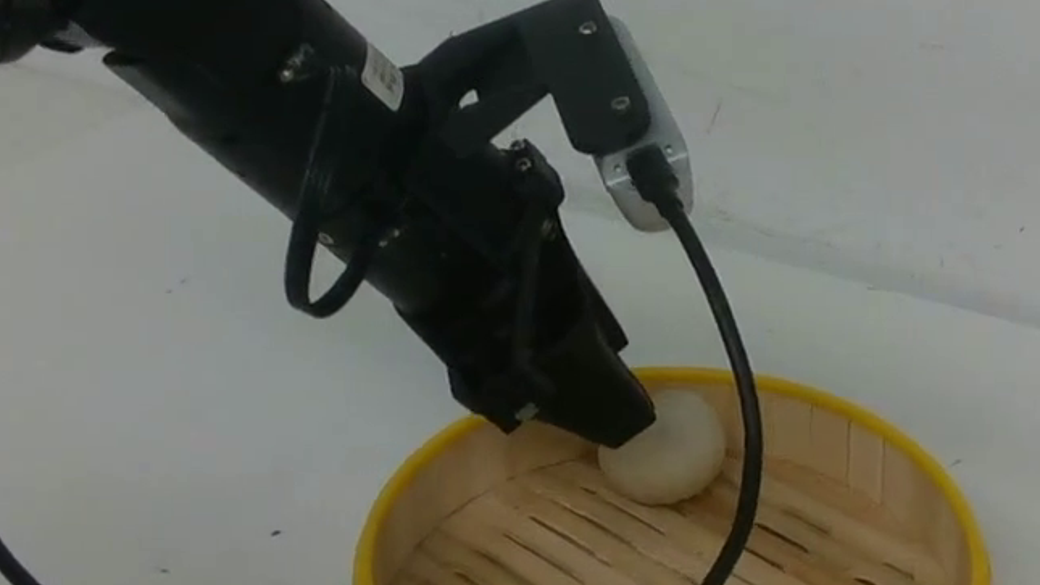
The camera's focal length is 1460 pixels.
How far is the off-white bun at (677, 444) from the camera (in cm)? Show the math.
True size ≈ 5.1 cm
Endpoints: (625, 495), (713, 410)
Apparent size = √((713 − 625)² + (495 − 410)²) = 122 px
Depth = focal length × true size ÷ apparent size = 1460 × 5.1 ÷ 122 = 61.0 cm
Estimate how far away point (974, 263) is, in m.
0.80
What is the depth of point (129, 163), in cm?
101.8
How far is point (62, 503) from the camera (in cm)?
67.3
